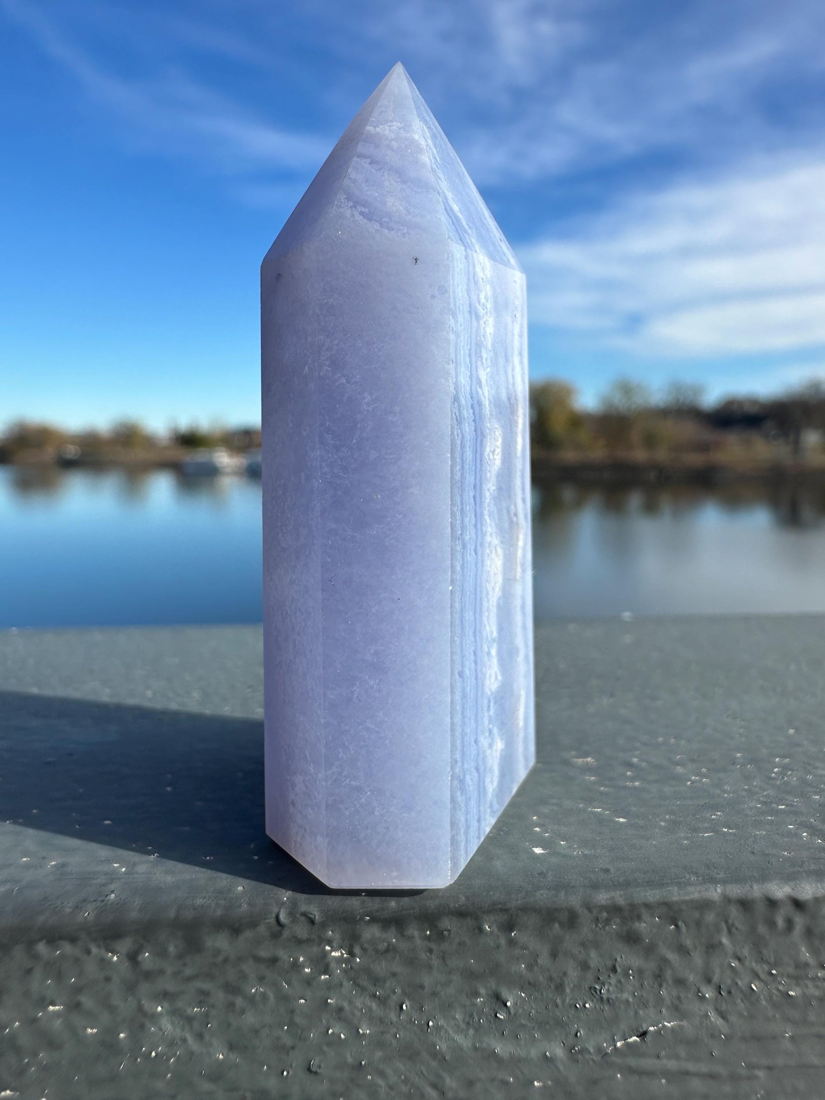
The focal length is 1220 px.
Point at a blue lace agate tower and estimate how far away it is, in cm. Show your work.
Pixel: (393, 511)
Endpoints: (393, 884), (398, 65)
Apparent span = √((398 - 393)² + (884 - 65)²) = 819 px
Actual span ≈ 8.4 cm
Distance = focal length · actual span / apparent span = 1220 · 8.4 / 819 = 12.5 cm
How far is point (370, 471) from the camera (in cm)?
12.3
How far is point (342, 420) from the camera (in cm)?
12.3
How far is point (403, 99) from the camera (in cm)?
13.2
